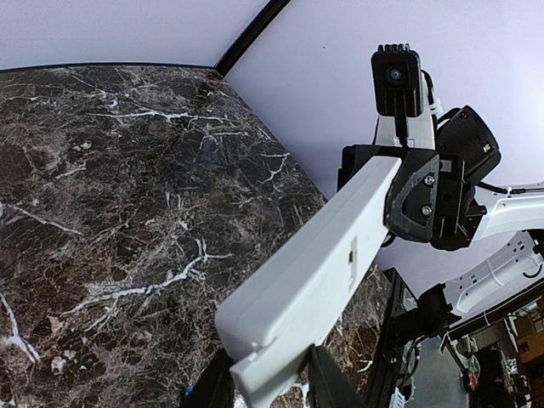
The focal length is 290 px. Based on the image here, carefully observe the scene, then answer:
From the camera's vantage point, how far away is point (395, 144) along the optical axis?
8.18 inches

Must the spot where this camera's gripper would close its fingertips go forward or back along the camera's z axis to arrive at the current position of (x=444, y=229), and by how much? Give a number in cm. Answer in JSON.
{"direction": "forward", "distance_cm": 10.5}

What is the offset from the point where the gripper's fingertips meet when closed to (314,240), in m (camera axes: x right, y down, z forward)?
(0.014, -0.042, 0.007)

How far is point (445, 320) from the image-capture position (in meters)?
0.436

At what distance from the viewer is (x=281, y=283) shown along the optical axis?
0.082 metres

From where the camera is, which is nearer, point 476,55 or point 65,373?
point 65,373

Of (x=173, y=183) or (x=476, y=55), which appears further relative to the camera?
(x=476, y=55)

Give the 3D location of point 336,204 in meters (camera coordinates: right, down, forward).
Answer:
(0.030, 0.000, 0.122)

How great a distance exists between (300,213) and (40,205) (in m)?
0.439

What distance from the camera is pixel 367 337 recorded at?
47.7 cm

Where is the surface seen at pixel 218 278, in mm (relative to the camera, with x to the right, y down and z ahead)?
(-57, 90, 347)

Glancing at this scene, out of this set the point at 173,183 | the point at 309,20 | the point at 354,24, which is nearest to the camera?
the point at 173,183

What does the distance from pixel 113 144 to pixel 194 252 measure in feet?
0.594

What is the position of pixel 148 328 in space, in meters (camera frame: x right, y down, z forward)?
(-0.114, 0.121, 0.253)

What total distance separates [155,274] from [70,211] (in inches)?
4.54

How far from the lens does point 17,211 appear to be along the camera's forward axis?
21.6cm

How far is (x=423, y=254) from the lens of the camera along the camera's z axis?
0.686m

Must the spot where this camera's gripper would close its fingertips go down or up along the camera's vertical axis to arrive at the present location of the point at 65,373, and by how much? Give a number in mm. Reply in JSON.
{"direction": "down", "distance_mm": 86}

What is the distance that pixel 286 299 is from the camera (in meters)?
0.077

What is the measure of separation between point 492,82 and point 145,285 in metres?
0.754

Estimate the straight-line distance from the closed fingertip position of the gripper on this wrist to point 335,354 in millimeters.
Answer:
367

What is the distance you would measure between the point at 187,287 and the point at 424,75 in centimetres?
31.1

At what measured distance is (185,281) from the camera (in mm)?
314

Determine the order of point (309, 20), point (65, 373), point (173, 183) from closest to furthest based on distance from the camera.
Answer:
point (65, 373)
point (173, 183)
point (309, 20)

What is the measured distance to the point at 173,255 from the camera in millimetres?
323

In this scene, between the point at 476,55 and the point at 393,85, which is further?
the point at 476,55

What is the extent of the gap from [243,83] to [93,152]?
0.554 m
